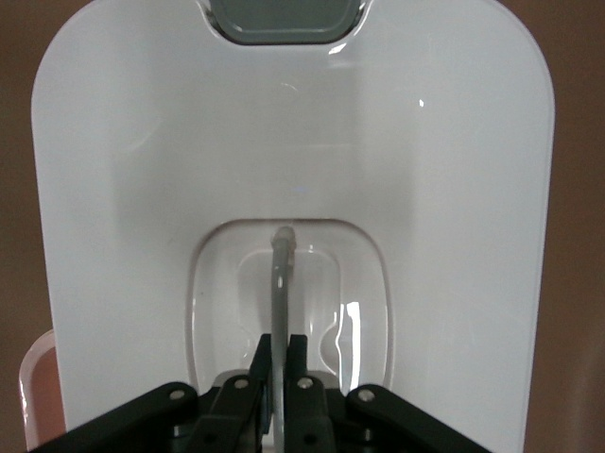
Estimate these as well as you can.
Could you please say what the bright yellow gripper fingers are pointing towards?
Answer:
The gripper fingers are actually black.
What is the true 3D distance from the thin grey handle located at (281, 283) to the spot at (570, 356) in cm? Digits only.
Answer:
40.2
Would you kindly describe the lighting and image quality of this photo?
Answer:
The photo is rather dim and slightly soft, with a few bright reflections on the glossy surfaces.
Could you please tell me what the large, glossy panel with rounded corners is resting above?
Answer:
A brown surface
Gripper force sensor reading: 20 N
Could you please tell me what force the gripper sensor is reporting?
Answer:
The gripper force sensor is reporting 20 N.
